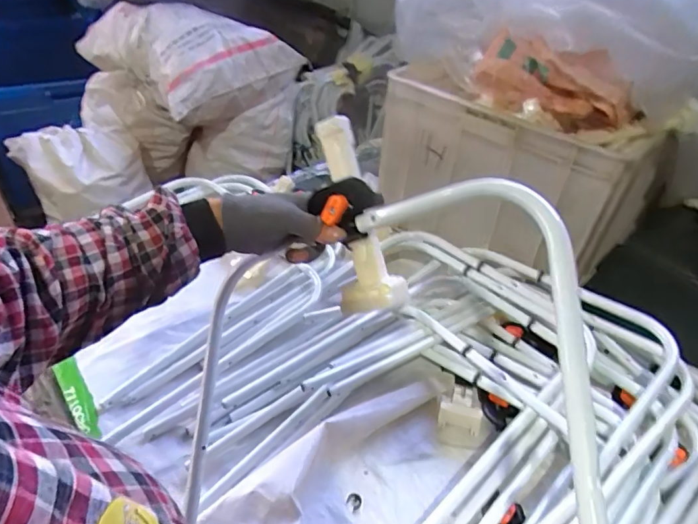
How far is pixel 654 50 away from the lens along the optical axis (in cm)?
87.3

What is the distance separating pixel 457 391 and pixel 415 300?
18.1cm

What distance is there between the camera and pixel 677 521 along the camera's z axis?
0.576 metres

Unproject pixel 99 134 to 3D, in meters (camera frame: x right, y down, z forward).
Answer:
(-0.746, -0.377, 1.453)

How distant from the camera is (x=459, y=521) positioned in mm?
596

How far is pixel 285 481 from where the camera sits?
576 mm

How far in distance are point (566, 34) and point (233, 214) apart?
756mm

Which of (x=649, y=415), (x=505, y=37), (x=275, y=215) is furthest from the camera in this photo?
(x=505, y=37)

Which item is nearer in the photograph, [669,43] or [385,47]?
[669,43]

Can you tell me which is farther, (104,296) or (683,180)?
(683,180)

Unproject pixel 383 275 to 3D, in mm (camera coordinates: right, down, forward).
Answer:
(33, 14, 477)

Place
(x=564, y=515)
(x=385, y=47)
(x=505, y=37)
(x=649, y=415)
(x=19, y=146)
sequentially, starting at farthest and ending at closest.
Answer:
1. (x=385, y=47)
2. (x=19, y=146)
3. (x=505, y=37)
4. (x=649, y=415)
5. (x=564, y=515)

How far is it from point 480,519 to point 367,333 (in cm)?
31.9

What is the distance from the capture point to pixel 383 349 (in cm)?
76.4

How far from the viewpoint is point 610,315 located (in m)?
0.778

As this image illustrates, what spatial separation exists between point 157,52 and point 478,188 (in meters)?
1.354

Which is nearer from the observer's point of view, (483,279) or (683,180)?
(483,279)

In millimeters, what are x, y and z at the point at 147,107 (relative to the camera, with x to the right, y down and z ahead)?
(-633, -483, 1539)

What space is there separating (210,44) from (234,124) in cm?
27.8

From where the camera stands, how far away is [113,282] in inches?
16.32

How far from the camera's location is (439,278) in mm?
859

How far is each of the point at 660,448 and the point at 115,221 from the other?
2.200 feet

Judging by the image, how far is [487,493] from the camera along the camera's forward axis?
61.1 centimetres
